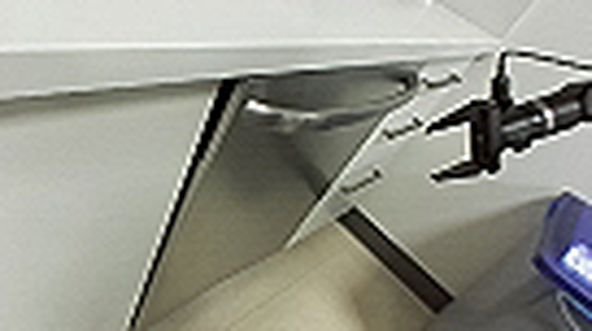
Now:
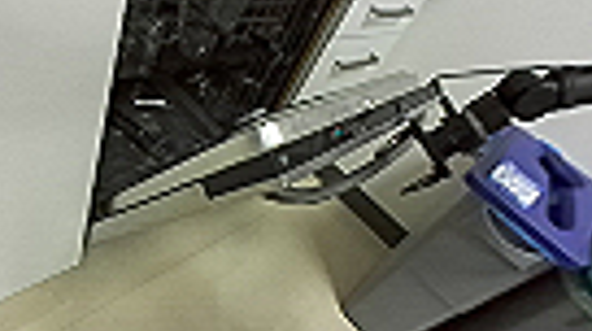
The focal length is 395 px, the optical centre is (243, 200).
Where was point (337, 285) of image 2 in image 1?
out of view
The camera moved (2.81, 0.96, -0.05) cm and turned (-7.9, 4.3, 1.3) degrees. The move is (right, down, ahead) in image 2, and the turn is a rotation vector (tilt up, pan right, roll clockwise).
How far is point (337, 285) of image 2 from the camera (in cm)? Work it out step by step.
Same point in image 1: out of view, so can't triangulate
Depth by eye ≈ 144.7 cm
